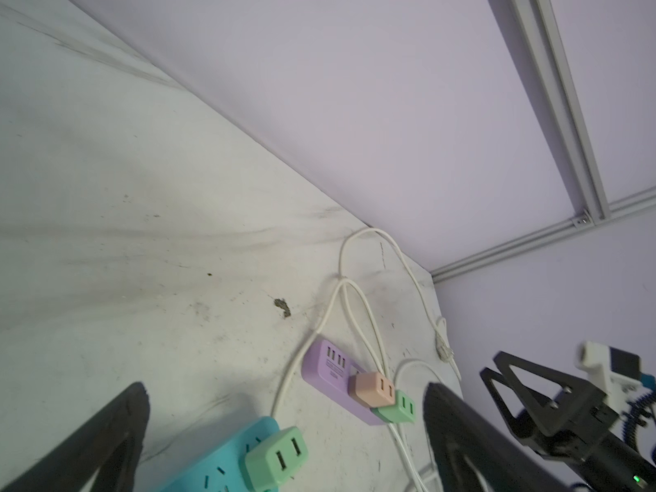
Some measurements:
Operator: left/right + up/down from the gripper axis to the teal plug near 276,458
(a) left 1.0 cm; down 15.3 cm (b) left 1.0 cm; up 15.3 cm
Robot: a
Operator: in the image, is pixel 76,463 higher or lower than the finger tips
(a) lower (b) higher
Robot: a
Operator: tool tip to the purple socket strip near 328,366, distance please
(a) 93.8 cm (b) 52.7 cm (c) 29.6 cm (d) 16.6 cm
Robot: c
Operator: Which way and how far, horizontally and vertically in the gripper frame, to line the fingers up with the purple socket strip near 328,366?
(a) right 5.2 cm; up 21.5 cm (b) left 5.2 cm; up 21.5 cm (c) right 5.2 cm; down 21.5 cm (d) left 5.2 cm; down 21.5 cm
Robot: c
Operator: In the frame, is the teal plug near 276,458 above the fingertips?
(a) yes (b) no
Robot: b
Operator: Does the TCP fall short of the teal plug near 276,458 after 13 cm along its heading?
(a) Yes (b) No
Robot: b
